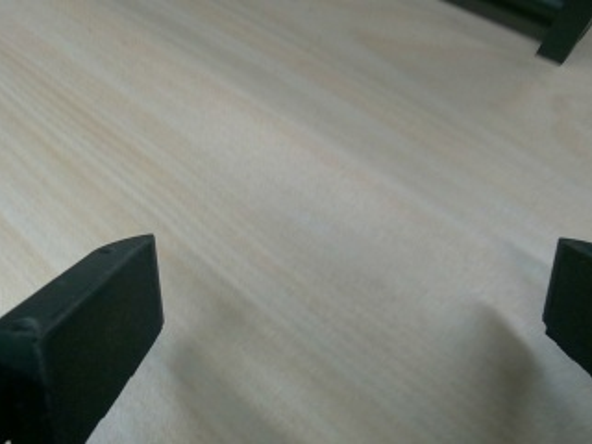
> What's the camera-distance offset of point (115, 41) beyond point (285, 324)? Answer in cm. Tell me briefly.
8.5 cm more distance.
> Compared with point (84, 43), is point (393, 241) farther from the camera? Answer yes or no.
No
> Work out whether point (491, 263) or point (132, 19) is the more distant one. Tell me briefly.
That's point (132, 19).
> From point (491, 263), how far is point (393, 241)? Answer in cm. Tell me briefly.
I get 4.0 cm.
